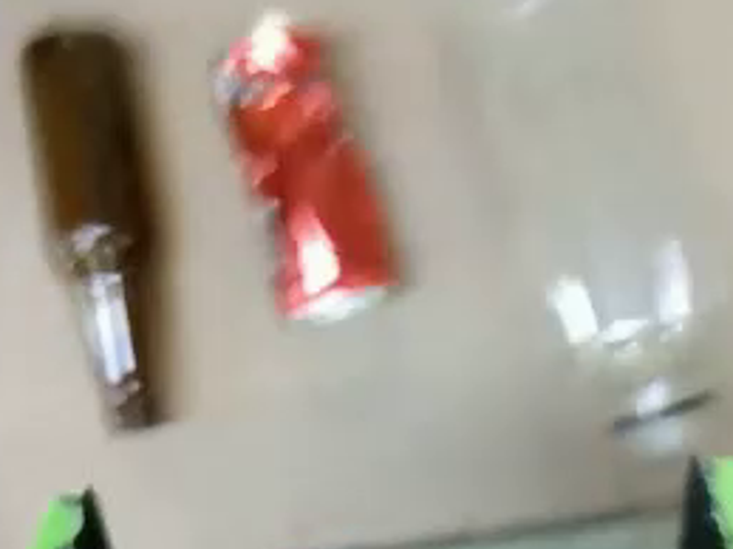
Seen from the camera, the point at (556, 89) lies at a depth of 0.45 metres.
The brown bottle at (97, 227) appears at a camera distance of 0.45 metres.
The red can at (312, 207) appears at a camera distance of 0.42 metres.
Measured in 3D, the distance from the point at (171, 230) to the brown bottle at (97, 227) is 0.05 metres.
The camera depth at the point at (275, 168) is 0.43 metres.
The camera depth at the point at (227, 26) is 0.49 metres.
Looking through the camera, the point at (459, 536) is about 0.45 metres away.
